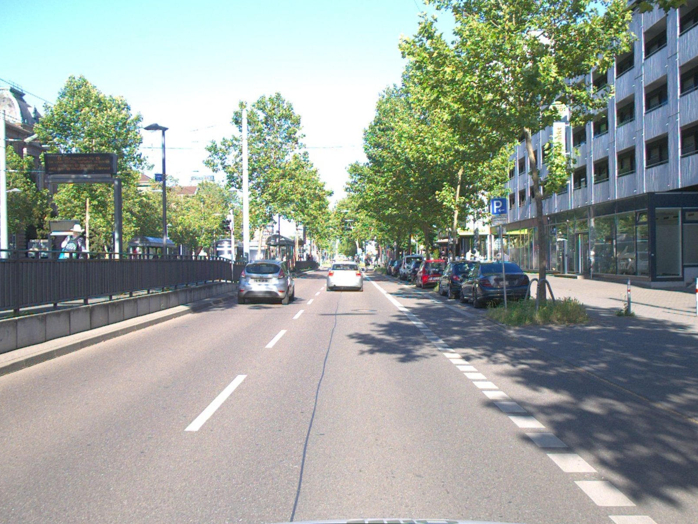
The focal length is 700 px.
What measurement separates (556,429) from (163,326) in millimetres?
10496

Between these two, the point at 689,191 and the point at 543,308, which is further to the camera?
the point at 689,191

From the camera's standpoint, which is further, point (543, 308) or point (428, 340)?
point (543, 308)

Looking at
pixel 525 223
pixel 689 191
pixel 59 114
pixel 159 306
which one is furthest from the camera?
pixel 525 223

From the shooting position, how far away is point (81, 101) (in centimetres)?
4516

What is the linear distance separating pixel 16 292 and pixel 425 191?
104 feet

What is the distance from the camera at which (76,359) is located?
10090mm

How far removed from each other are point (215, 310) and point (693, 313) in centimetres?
1296

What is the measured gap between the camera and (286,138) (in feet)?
161

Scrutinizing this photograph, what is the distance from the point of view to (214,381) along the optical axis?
8497 mm

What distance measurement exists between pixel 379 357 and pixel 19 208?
57.1m

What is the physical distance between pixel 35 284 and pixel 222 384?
4870mm

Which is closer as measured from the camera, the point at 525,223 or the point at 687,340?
the point at 687,340

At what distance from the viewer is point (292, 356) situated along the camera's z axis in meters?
10.9

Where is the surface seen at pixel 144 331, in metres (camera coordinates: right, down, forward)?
(-4.06, 1.30, 14.07)

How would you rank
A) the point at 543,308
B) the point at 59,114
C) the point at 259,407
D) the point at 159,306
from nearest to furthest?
the point at 259,407, the point at 543,308, the point at 159,306, the point at 59,114

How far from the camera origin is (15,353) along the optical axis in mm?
9701

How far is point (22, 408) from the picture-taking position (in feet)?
22.9

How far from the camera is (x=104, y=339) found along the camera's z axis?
12.6 meters

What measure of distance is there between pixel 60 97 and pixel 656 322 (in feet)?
138

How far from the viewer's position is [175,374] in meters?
8.90

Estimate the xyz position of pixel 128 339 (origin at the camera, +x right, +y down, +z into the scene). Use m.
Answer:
(-3.93, 1.31, 12.68)

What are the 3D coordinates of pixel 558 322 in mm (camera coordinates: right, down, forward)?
(4952, 1350, 16528)
